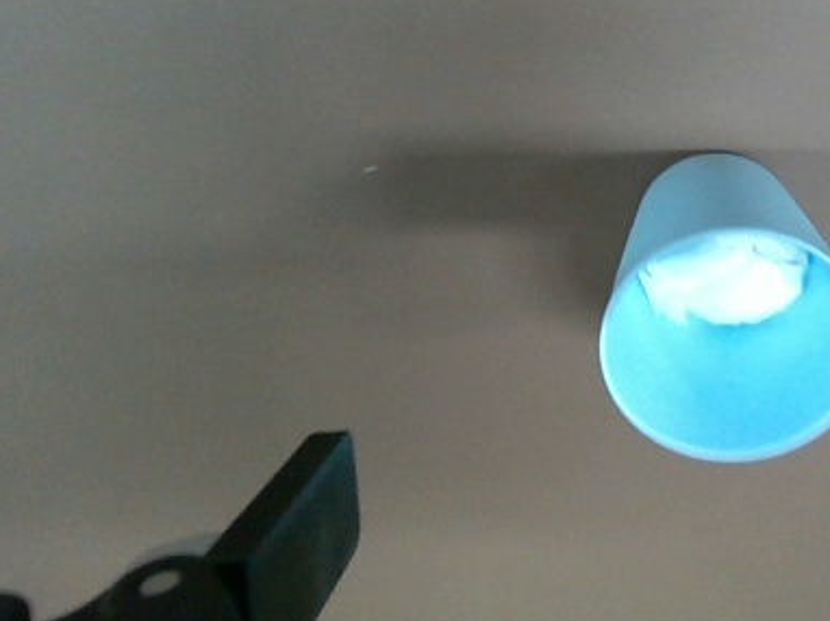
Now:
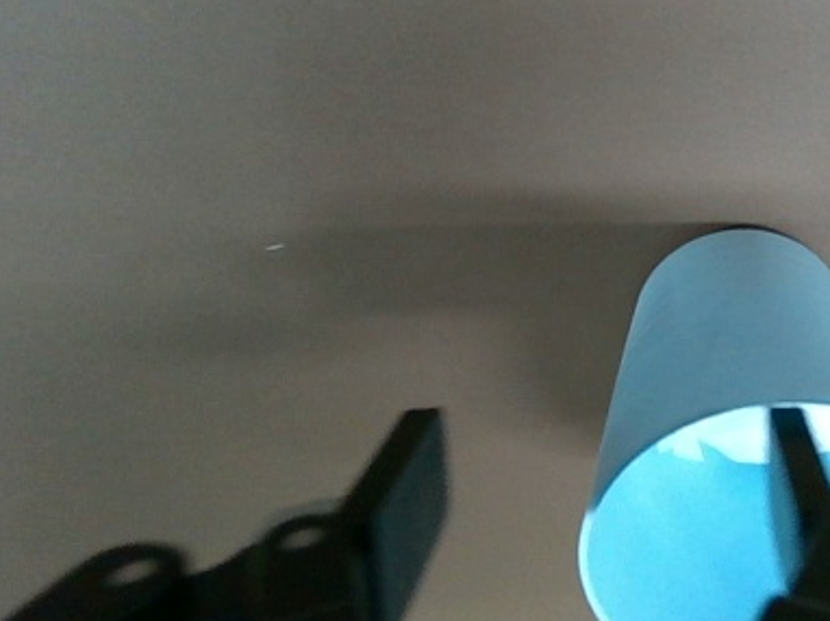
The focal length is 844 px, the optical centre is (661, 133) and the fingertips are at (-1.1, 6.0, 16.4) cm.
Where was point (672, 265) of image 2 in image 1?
[662, 179]
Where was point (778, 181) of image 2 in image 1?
[743, 118]
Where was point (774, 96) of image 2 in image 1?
[737, 55]
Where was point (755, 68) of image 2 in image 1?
[722, 34]
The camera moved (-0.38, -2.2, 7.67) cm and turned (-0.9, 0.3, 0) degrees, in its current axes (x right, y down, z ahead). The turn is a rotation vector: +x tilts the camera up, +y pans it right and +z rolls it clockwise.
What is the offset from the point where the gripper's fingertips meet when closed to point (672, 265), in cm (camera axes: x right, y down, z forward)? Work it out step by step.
Same point in image 1: (662, 179)
Lens distortion: small
Without the rotation = (662, 179) rotated by (0.9, -0.3, 0) degrees = (658, 166)
Disparity in y = 166 − 265 = -99 px
Pixels from centre = 166 − 133 = 33 px
Depth = (focal length × move down − pixels from centre × move ahead) ÷ disparity = (844 × (-2.2) − 33 × 7.67) ÷ (-99) = (-1856.8 − 253.11) ÷ (-99) = -2109.91 ÷ (-99) = 21.3 cm
Right of the camera = (x − centre x) × depth ÷ focal length = (672 − 661) × 21.3 ÷ 844 = 0.3 cm
Down from the camera = (y − centre y) × depth ÷ focal length = (265 − 133) × 21.3 ÷ 844 = 3.3 cm
Offset = (right, down, depth) − fingertips = (0.3, 3.3, 21.3) − (-1.1, 6.0, 16.4) = (1.4, -2.7, 4.9) cm
Between the fingers? no
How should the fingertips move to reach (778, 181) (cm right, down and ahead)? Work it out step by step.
Same point in image 1: (743, 118)
Lens distortion: small
Without the rotation = (743, 118) rotated by (0.9, -0.3, 0) degrees = (739, 105)
Disparity in y = 105 − 181 = -76 px
Pixels from centre = 105 − 133 = -28 px
Depth = (focal length × move down − pixels from centre × move ahead) ÷ disparity = (844 × (-2.2) − (-28) × 7.67) ÷ (-76) = (-1856.8 − (-214.76)) ÷ (-76) = -1642.04 ÷ (-76) = 21.6 cm
Right of the camera = (x − centre x) × depth ÷ focal length = (778 − 661) × 21.6 ÷ 844 = 3.0 cm
Down from the camera = (y − centre y) × depth ÷ focal length = (181 − 133) × 21.6 ÷ 844 = 1.2 cm
Offset = (right, down, depth) − fingertips = (3.0, 1.2, 21.6) − (-1.1, 6.0, 16.4) = (4.1, -4.8, 5.2) cm
Between the fingers? no
